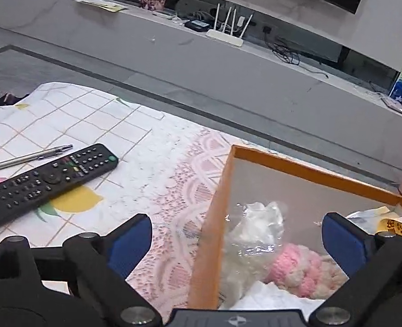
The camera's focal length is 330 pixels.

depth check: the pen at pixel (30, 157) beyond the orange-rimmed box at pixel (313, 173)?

yes

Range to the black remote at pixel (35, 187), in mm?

Its depth is about 335 millimeters.

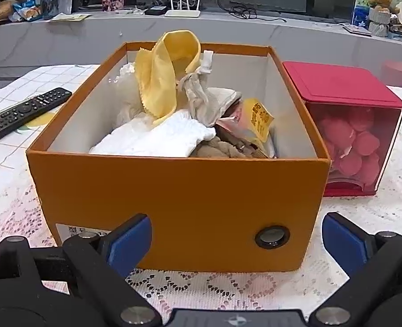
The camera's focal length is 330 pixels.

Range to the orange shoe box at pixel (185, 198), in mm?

225 millimeters from the camera.

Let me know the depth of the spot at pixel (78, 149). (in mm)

It's 304 millimeters away.

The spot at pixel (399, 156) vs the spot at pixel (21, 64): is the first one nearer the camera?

yes

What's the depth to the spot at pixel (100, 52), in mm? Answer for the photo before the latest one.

Maybe 1717 millimeters.

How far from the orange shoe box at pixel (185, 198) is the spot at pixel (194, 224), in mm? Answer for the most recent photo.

26 millimeters

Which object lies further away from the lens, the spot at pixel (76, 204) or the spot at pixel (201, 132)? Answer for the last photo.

The spot at pixel (201, 132) is the more distant one.

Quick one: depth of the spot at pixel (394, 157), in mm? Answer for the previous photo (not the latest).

1649 millimeters or so.

